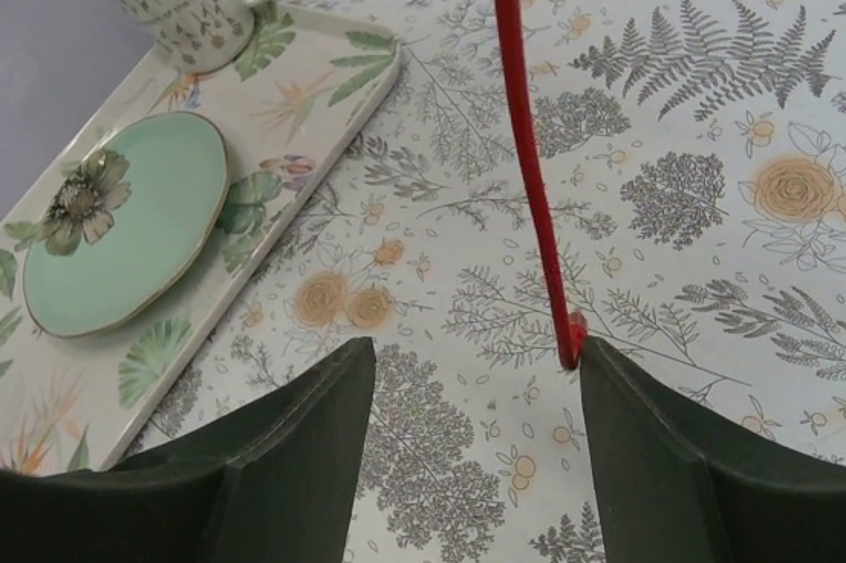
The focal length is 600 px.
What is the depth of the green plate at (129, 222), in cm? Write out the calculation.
True span ≈ 19.5 cm
Opposite edges: (33, 317), (218, 132)
Apparent span = sqrt((218 - 33)^2 + (317 - 132)^2) = 262 px
Distance = focal length * true span / apparent span = 600 * 19.5 / 262 = 44.7 cm
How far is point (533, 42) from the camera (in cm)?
43.0
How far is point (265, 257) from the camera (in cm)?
43.0
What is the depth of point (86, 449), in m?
0.40
